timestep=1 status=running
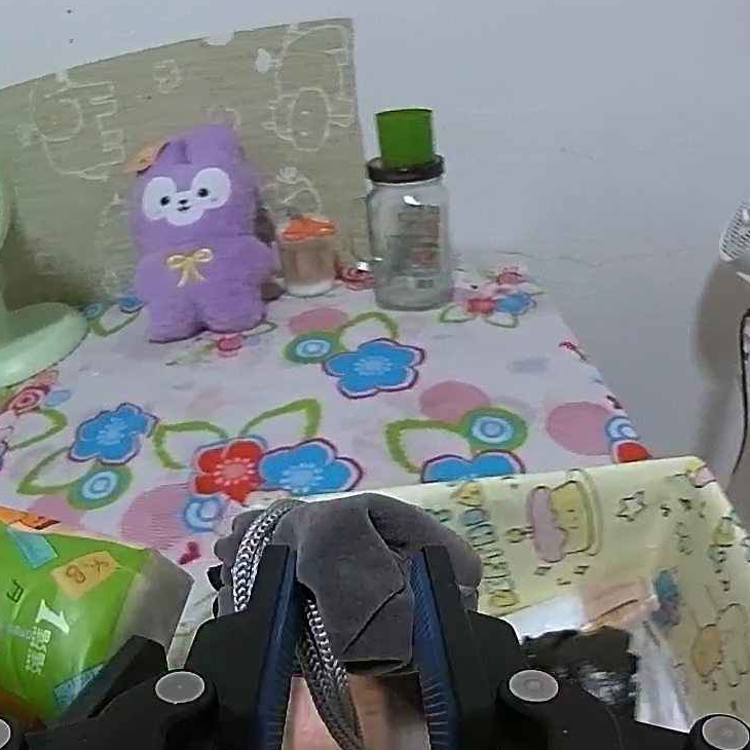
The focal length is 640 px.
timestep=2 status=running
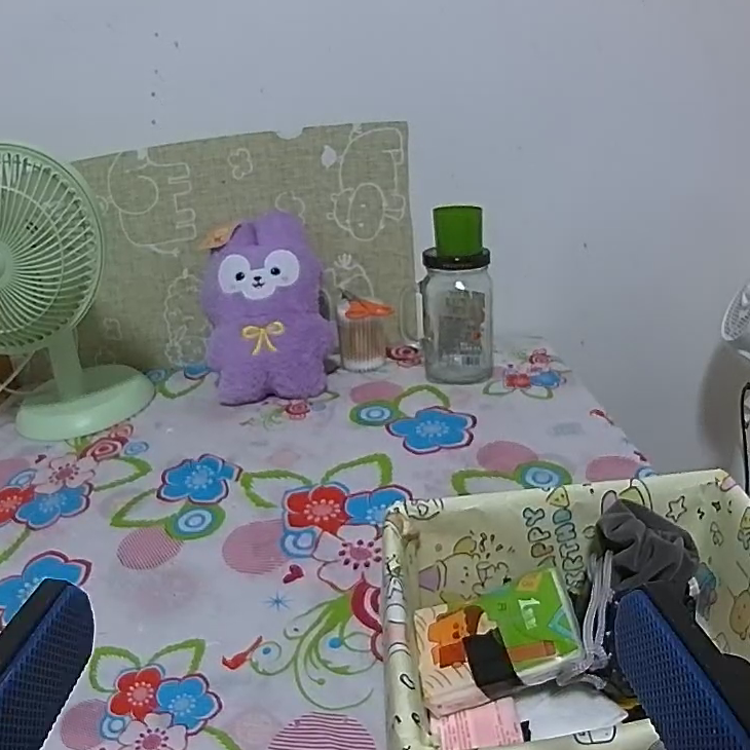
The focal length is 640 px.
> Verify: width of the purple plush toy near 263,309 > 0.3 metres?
No.
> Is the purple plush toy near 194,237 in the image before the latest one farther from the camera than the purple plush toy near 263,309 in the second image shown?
No.
